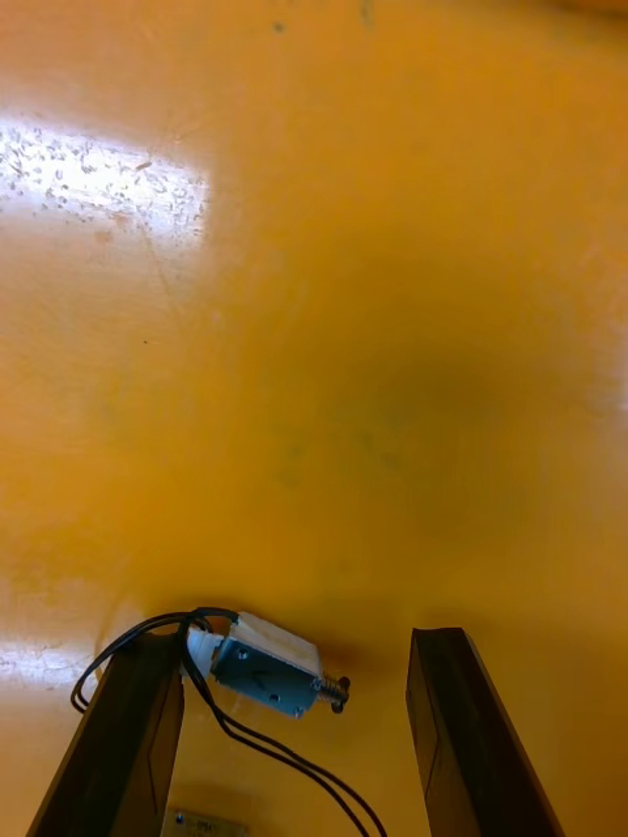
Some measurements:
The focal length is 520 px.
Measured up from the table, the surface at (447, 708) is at 0.03 m.
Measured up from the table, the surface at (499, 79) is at 0.00 m.
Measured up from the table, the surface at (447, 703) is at 0.03 m.
